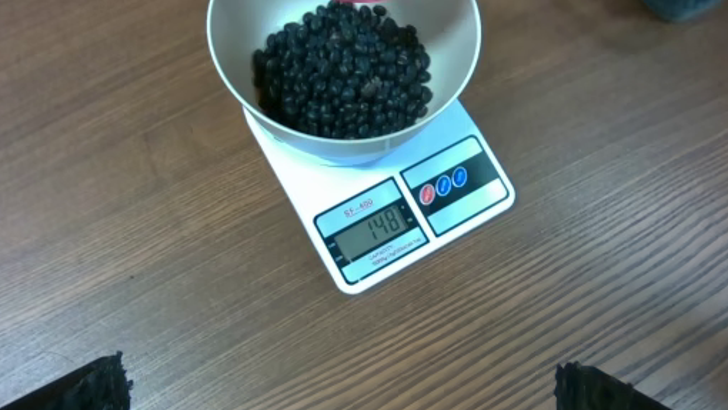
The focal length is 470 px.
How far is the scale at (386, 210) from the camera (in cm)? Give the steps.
True span ≈ 14.9 cm
Edges: (294, 206), (466, 113)
Span in pixels = √((466 − 294)² + (206 − 113)²) = 196 px
Depth = focal length × true span / span in pixels = 470 × 14.9 / 196 = 35.7 cm
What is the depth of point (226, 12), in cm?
29.2
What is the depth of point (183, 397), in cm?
31.2
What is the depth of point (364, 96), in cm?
31.4
